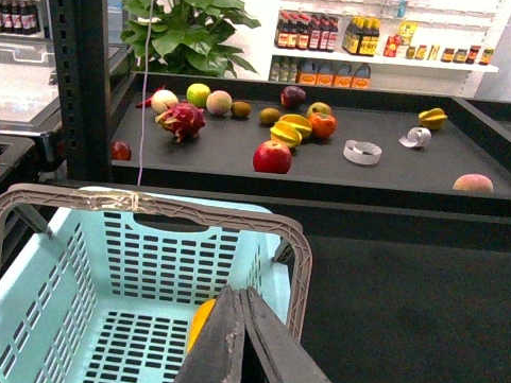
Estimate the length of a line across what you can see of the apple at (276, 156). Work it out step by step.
Real span ≈ 9.2 cm
Opposite edges: (254, 155), (291, 158)
Span in the image = √((291 - 254)² + (158 - 155)²) = 37 px
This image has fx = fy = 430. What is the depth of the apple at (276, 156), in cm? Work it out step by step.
Depth = focal length × real span / span in the image = 430 × 9.2 / 37 = 106.9 cm
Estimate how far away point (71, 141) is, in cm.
83.1
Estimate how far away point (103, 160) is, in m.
0.887
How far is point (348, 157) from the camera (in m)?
1.205
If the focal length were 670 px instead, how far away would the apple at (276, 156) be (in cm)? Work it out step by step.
Depth = focal length × real span / span in the image = 670 × 9.2 / 37 = 166.6 cm
